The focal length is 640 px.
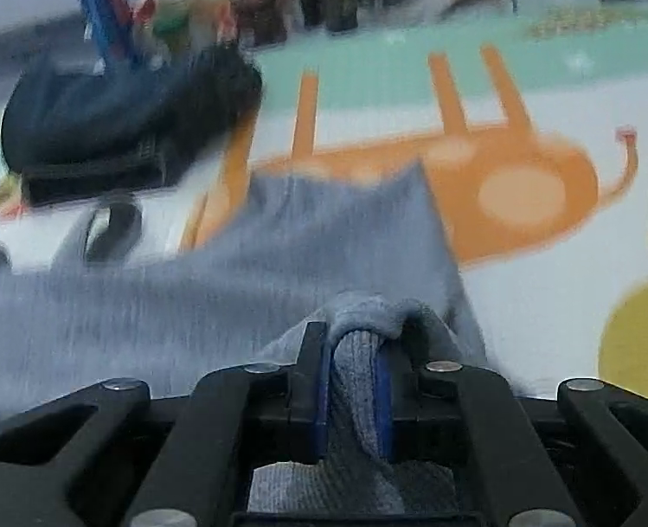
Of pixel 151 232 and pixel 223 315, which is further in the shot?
pixel 151 232

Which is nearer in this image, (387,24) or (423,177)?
(423,177)

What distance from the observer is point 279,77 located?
773 mm

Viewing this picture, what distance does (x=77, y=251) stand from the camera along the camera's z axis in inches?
20.58

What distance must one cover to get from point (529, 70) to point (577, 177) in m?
0.217

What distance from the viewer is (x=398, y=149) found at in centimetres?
61.1

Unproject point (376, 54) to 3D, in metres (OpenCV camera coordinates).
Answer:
(0.064, -0.255, 0.763)

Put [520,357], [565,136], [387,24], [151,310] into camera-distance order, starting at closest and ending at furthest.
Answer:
[520,357]
[151,310]
[565,136]
[387,24]

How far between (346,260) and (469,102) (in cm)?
29.3

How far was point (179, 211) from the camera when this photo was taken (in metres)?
0.597

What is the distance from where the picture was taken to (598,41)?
684mm

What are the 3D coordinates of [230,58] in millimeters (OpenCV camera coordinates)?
(-104, -222, 677)

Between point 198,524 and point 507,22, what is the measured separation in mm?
817

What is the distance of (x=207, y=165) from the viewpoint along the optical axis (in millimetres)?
662

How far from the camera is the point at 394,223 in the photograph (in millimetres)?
484

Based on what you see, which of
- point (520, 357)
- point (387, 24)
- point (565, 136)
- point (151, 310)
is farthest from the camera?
point (387, 24)

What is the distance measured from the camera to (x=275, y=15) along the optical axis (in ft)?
2.753

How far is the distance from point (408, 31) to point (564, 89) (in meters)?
0.251

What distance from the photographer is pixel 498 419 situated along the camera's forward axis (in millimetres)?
81

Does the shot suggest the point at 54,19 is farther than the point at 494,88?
Yes

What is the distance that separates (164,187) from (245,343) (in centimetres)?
26.2

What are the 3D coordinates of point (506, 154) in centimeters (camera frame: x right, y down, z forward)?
(16.3, -9.6, 55.5)

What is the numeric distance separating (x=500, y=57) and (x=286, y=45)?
11.76 inches
